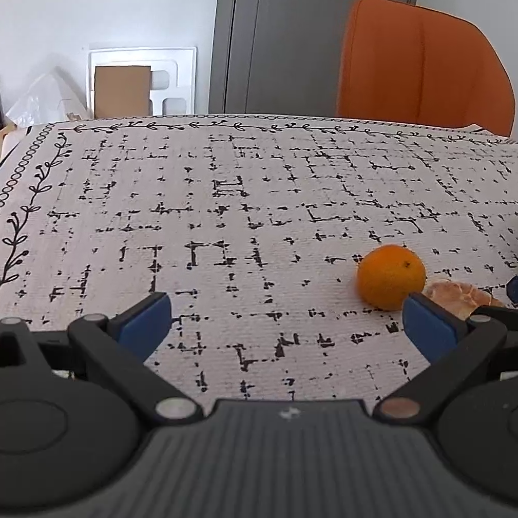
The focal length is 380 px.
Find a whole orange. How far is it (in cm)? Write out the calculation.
Pixel: (390, 272)
Opposite edges: (363, 299), (415, 254)
Apparent span = √((415 − 363)² + (299 − 254)²) = 69 px
Physical span ≈ 4.1 cm
Depth = focal length × physical span / apparent span = 380 × 4.1 / 69 = 22.6 cm
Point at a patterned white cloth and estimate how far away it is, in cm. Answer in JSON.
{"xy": [251, 218], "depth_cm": 27.9}
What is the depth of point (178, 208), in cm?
27.5
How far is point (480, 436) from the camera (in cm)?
4.8
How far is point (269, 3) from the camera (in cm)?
141.7
